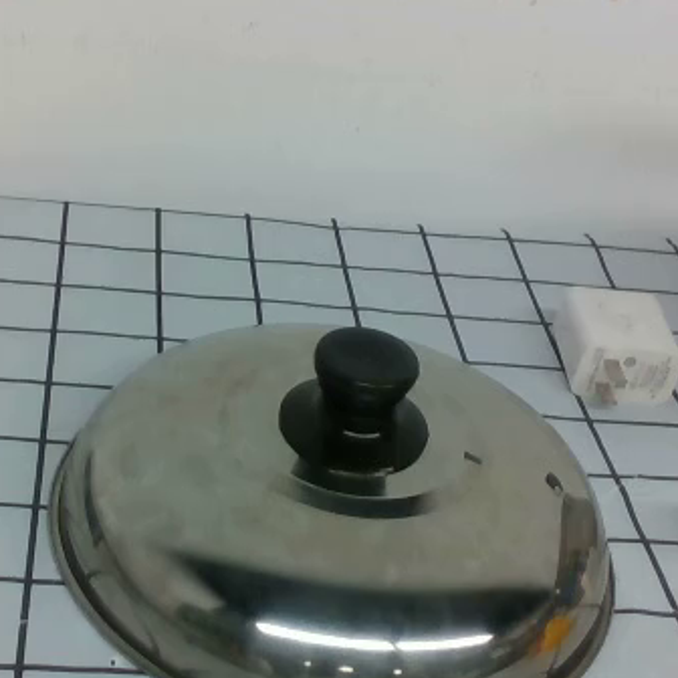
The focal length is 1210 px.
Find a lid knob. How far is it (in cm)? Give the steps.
Position in the image: (348, 422)
Endpoints: (340, 330), (361, 490)
Span in the image = sqrt((361 - 340)^2 + (490 - 330)^2) = 161 px
True span ≈ 6.2 cm
Distance = focal length * true span / span in the image = 1210 * 6.2 / 161 = 46.6 cm
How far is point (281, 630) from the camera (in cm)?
40.3
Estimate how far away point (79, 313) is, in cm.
60.3
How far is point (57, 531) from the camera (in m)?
0.467
